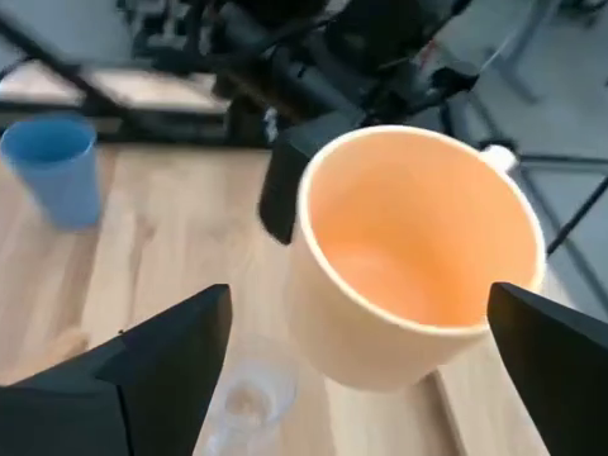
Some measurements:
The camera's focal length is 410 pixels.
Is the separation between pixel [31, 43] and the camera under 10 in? no
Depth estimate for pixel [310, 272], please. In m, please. 0.130 m
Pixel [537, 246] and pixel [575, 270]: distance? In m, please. 1.969 m
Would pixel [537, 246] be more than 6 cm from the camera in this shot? yes
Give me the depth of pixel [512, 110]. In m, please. 2.564 m
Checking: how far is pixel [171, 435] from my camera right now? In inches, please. 3.0 in
